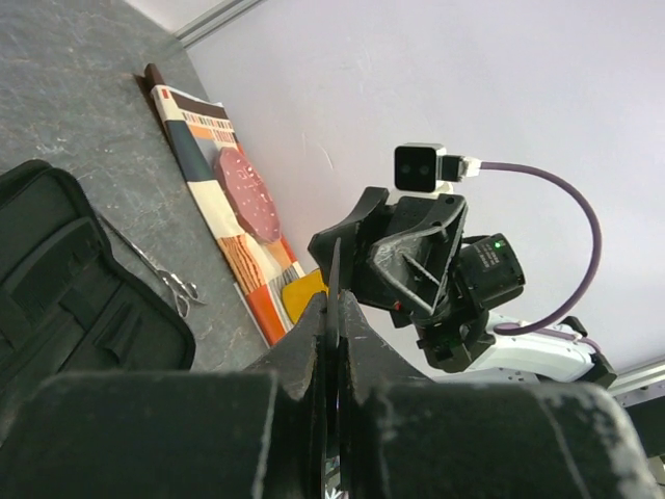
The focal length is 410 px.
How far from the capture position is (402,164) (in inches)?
14.89

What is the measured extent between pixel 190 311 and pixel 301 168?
0.469 meters

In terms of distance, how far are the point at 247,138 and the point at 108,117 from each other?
0.406m

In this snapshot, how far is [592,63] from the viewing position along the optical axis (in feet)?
2.408

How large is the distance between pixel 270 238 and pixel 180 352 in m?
0.372

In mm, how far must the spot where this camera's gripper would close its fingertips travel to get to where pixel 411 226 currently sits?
197

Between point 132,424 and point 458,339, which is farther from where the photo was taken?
point 458,339

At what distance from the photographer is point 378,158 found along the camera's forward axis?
82.9 centimetres

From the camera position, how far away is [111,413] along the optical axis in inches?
1.30

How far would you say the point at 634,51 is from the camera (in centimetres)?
72.1

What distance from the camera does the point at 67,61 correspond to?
44.7cm

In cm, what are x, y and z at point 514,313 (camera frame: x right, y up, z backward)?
(35.9, -12.7, -82.6)

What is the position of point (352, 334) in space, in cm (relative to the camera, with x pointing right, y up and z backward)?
(0.4, -2.1, -10.4)

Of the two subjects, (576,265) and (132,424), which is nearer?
(132,424)

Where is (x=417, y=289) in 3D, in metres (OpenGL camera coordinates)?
(0.057, -0.028, -0.296)

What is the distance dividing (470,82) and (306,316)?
2.573 feet

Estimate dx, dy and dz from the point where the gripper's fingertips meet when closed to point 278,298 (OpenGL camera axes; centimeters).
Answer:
(-10.2, -6.4, -55.8)

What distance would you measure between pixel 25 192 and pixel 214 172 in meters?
0.400

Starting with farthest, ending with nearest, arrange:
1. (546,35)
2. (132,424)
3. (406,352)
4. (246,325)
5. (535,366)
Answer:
(406,352) > (546,35) > (246,325) > (535,366) > (132,424)

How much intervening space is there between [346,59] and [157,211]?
51.9 centimetres

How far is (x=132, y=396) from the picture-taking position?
1.33 inches

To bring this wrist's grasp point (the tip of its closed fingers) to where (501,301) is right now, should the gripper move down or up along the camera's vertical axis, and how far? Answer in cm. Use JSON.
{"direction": "down", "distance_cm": 3.0}

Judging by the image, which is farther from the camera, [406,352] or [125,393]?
[406,352]

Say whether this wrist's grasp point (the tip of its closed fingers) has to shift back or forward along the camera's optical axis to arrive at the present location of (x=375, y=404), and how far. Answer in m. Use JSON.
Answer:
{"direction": "back", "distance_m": 0.116}

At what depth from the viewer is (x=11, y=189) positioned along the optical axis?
0.267 m

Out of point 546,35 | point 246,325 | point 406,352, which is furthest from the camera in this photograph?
point 406,352

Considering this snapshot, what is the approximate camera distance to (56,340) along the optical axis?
0.283 meters
